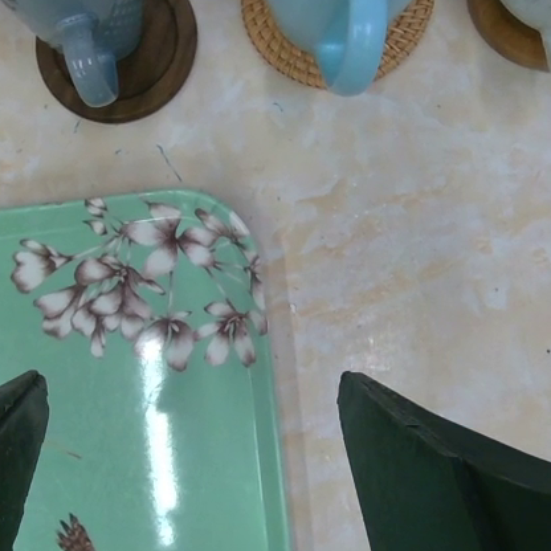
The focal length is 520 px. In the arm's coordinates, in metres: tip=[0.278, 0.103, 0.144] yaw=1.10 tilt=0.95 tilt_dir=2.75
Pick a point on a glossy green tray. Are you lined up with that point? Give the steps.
Glossy green tray: at (155, 457)
Going straight down, the gripper lands at: (224, 370)
Offset right in the picture: about -0.037 m
Offset up in the picture: about -0.047 m
Picture right, in the arm's axes = (cos(yaw), sin(yaw)) = (cos(1.10), sin(1.10)) = (0.454, 0.891)
Picture up, in the arm's axes = (-sin(yaw), cos(yaw)) = (-0.891, 0.454)
Move = offset right * picture right + offset up * picture up = -0.037 * (0.454, 0.891) + (-0.047) * (-0.891, 0.454) = (0.025, -0.054) m
New position = tip + move = (0.278, 0.103) + (0.025, -0.054) = (0.303, 0.049) m
Distance to move = sqrt(0.025^2 + (-0.054)^2) = 0.060 m
Lined up (within 0.02 m)? 0.060 >= 0.02, so no
